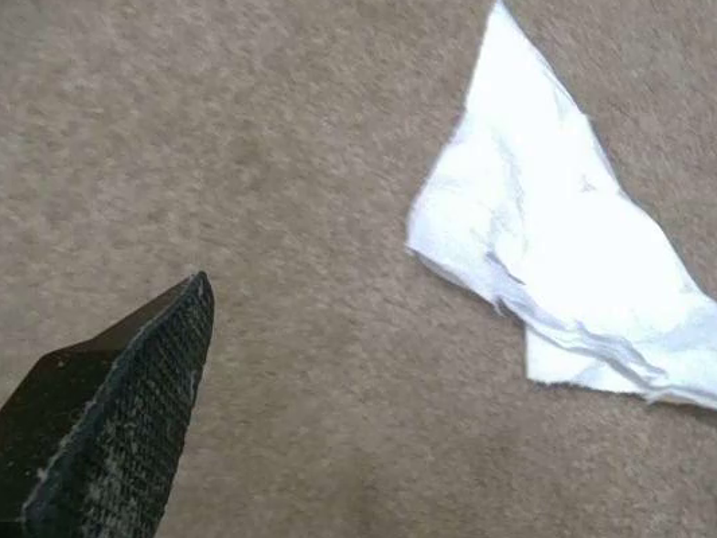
Kindly provide the distance between the white tissue @ (575, 254) and the carpet @ (183, 127). Use mm. Answer in JSON. -> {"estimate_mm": 154}
What distance is the carpet @ (183, 127) from the camera at, in mm? Answer in JSON. -> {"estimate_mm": 264}
Tell me the distance from the viewpoint to the white tissue @ (575, 254). Use mm. Answer in JSON. -> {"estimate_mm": 222}
Checking: how far is the spot at pixel (303, 203) from my camera right now, in mm? Answer in JSON. -> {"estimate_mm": 246}
Quick check: how far is the spot at pixel (300, 119) from the spot at pixel (615, 464), in mm? Answer in JSON. -> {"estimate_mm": 153}
Quick sanity check: the spot at pixel (300, 119) more than 420 mm out from the camera? Answer in JSON. -> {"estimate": false}
i need the depth for the spot at pixel (615, 464)
Use mm. Answer in JSON. -> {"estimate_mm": 199}
How far is it from the spot at pixel (303, 203) over to the spot at pixel (326, 242), in mm? Answer in JSON. -> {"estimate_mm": 16}
